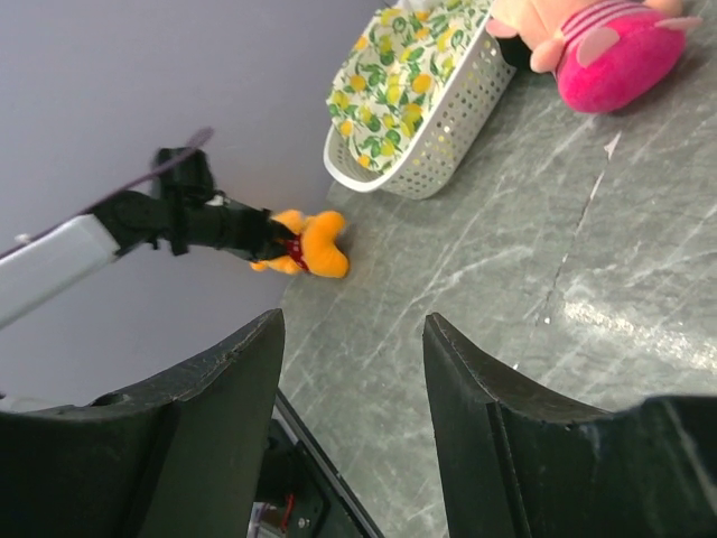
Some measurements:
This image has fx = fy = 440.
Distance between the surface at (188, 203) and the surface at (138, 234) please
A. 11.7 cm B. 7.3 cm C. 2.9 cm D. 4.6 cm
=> B. 7.3 cm
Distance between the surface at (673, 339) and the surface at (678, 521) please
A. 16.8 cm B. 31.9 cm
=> B. 31.9 cm
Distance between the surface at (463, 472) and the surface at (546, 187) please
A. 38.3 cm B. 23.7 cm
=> A. 38.3 cm
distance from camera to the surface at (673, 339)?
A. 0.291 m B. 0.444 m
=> A. 0.291 m
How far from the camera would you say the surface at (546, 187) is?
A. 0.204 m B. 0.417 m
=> B. 0.417 m
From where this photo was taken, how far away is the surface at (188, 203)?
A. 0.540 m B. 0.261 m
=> A. 0.540 m
